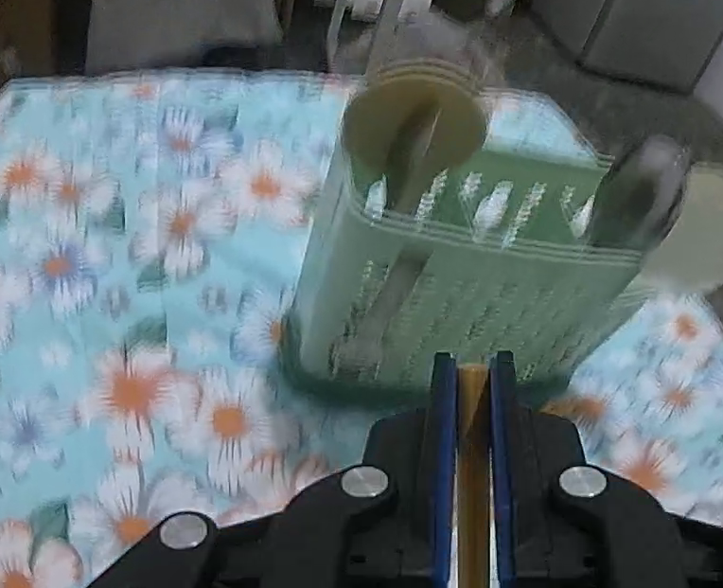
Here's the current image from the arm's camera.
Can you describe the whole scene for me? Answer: A black gripper with blue-lined jaws reaches in from the bottom, with a narrow yellowish-brown object between its jaws. Ahead of it, a green container with small holes holds a few utensils on a light blue cloth printed with flowers. The picture is somewhat blurry, and grey furniture or cabinets can be seen behind the table.
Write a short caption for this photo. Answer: A robot gripper works in front of a utensil holder on a flowery tablecloth.
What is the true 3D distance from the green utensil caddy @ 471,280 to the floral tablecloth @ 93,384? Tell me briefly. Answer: Estimated: 0.201 m.
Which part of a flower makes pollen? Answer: The anther, part of the stamen
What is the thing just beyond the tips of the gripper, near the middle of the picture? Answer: It is a green plastic container with small holes in its sides, holding utensils.
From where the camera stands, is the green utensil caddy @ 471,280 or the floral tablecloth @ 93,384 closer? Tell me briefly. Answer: the green utensil caddy
